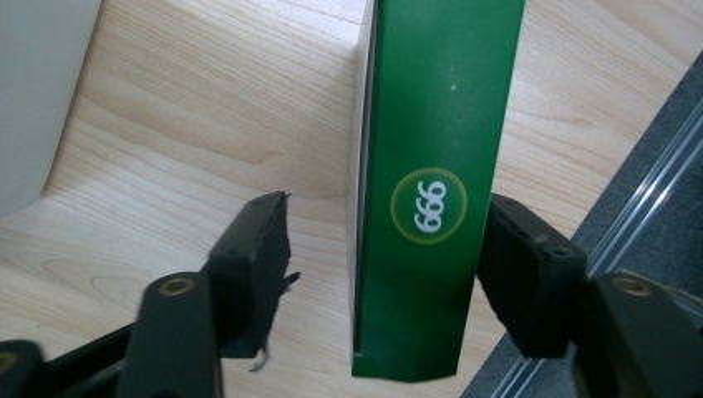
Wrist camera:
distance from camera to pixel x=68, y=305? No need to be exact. Its depth is about 24 centimeters.
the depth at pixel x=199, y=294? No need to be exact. Around 7 centimeters.
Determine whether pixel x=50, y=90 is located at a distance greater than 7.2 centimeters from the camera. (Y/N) Y
